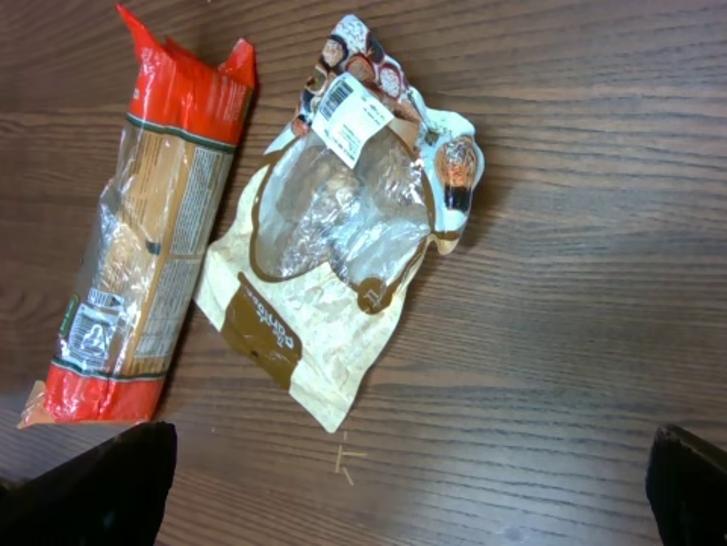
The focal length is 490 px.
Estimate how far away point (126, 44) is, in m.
0.380
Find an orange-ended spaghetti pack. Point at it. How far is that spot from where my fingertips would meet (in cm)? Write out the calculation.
Where the fingertips would meet: pixel (406, 451), depth: about 9.5 cm
Orange-ended spaghetti pack: pixel (191, 97), depth: about 30.0 cm
Forward = object depth - fingertip depth = 30.0 - 9.5 = 20.5 cm
Right of the fingertips: about -13.3 cm
Down from the fingertips: about -14.1 cm
Straight-line distance = sqrt(forward^2 + right^2 + down^2) = sqrt(20.5^2 + (-13.3)^2 + (-14.1)^2) = 28.2 cm
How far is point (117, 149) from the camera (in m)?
0.393
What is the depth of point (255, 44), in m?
0.335
